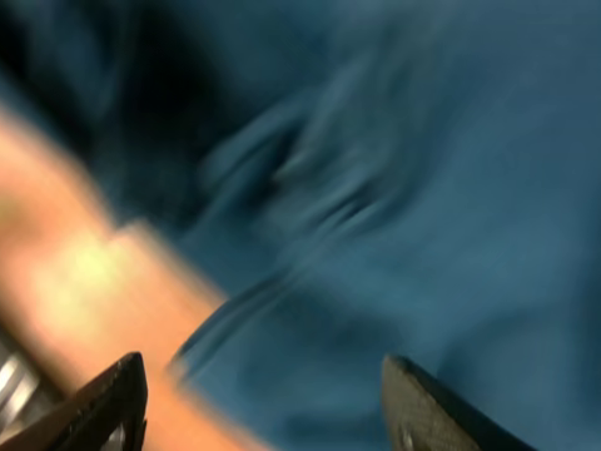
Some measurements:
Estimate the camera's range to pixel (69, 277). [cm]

I'd estimate 23.7 cm.

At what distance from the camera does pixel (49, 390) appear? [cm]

About 27.4 cm from the camera.

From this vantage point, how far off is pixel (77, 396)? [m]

Somewhere near 0.067 m.

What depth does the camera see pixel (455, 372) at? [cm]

That's 16.2 cm.

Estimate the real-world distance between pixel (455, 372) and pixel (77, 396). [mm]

It comes to 140 mm.

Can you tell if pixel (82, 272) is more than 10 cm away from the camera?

yes

